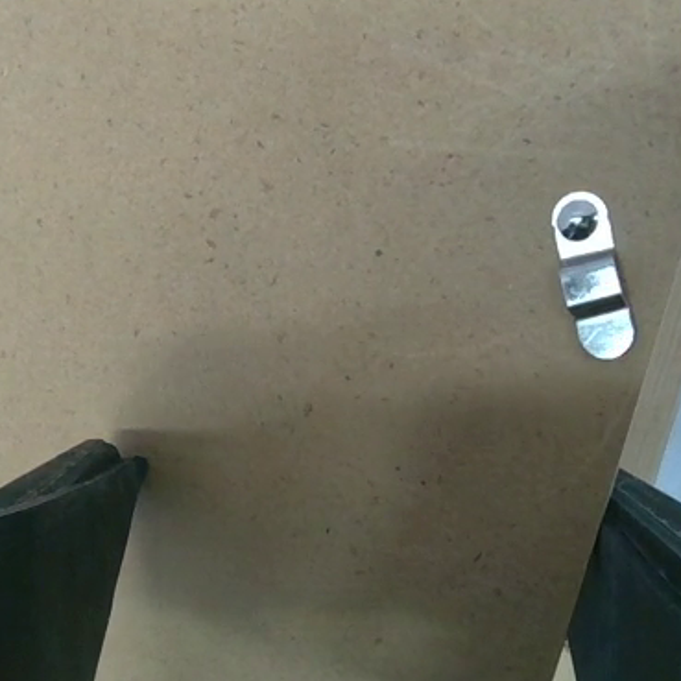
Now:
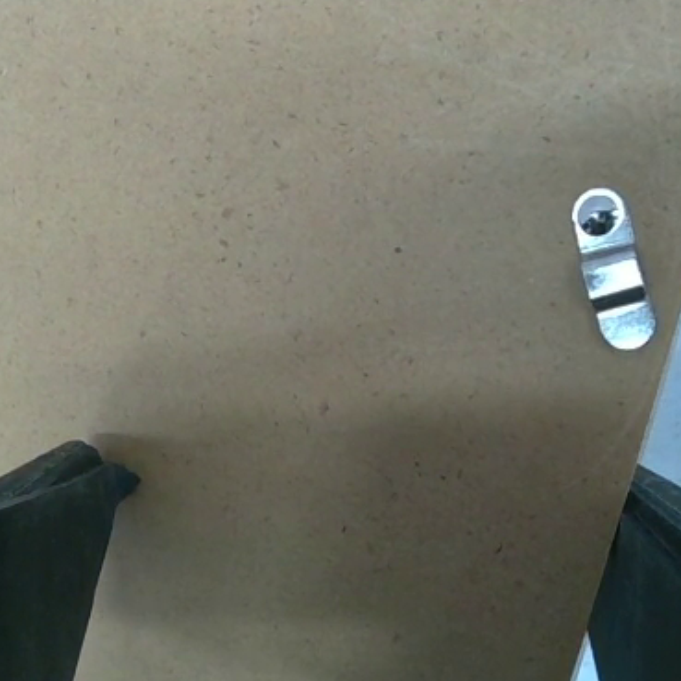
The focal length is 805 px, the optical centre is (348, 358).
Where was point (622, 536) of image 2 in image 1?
on the gripper
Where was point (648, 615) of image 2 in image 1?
on the gripper
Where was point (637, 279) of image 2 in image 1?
moved
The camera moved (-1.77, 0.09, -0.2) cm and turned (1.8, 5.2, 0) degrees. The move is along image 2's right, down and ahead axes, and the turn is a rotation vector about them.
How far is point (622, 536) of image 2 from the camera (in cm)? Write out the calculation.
Same point in image 1: it moves with the camera, so can't triangulate
Depth by eye ~ 11.6 cm
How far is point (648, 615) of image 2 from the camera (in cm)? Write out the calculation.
Same point in image 1: it moves with the camera, so can't triangulate
Depth by eye ~ 10.6 cm
